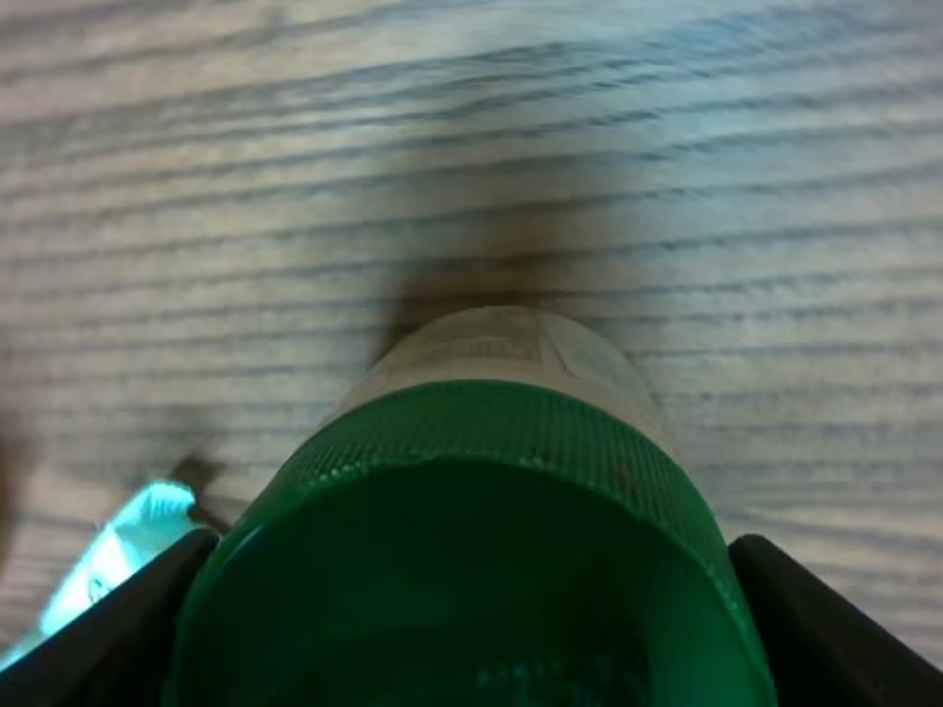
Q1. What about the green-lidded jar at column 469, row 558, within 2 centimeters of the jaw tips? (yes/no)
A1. No

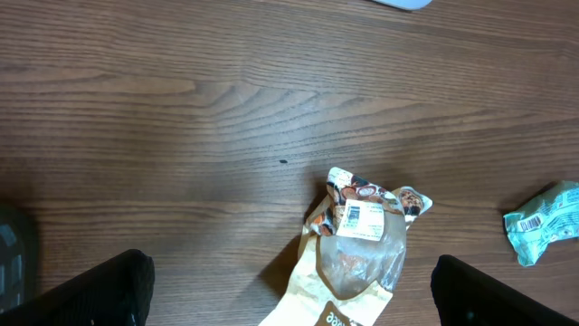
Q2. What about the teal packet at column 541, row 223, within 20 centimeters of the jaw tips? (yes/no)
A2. No

